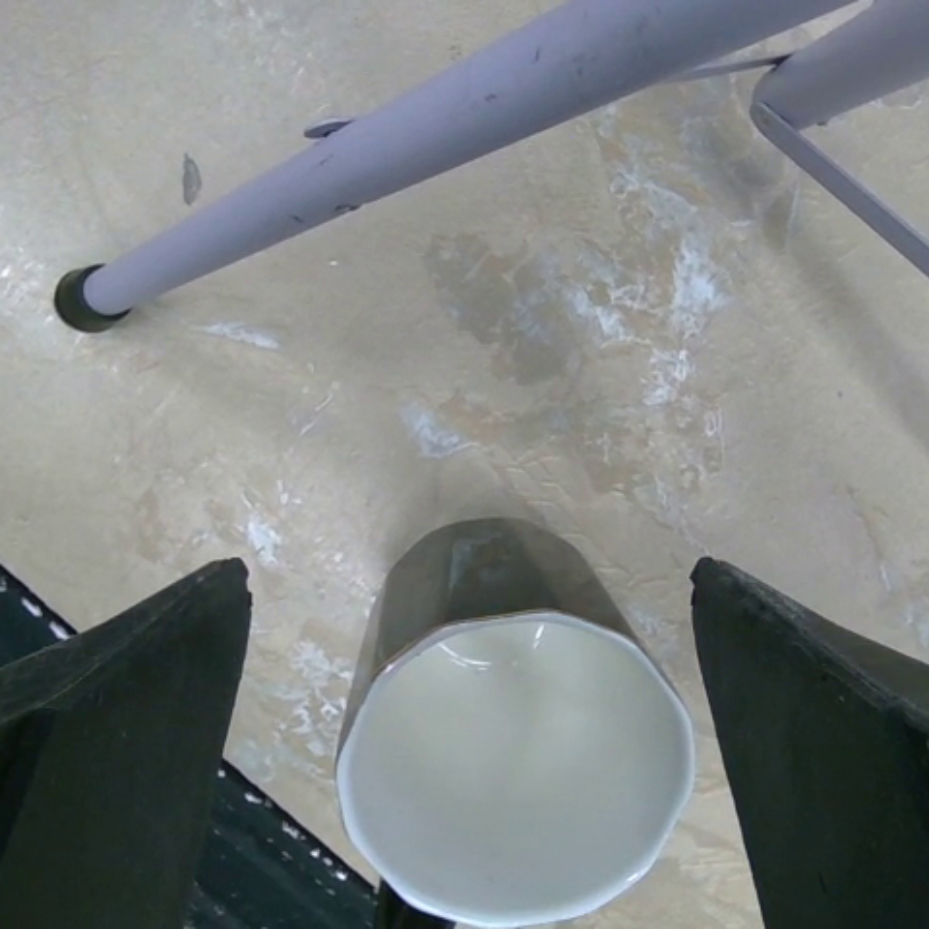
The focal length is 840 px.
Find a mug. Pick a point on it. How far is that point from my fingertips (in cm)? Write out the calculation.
Where the fingertips would meet: pixel (465, 625), depth ≈ 14.8 cm
Mug: pixel (513, 753), depth ≈ 22.7 cm
Ahead = object depth - fingertip depth = 22.7 - 14.8 = 7.9 cm
Right of the fingertips ≈ 1.2 cm
Down from the fingertips ≈ 4.9 cm
Distance = sqrt(ahead^2 + right^2 + down^2) = sqrt(7.9^2 + 1.2^2 + 4.9^2) = 9.4 cm
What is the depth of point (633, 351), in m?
0.286
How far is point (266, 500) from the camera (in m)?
0.290
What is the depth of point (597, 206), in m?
0.274
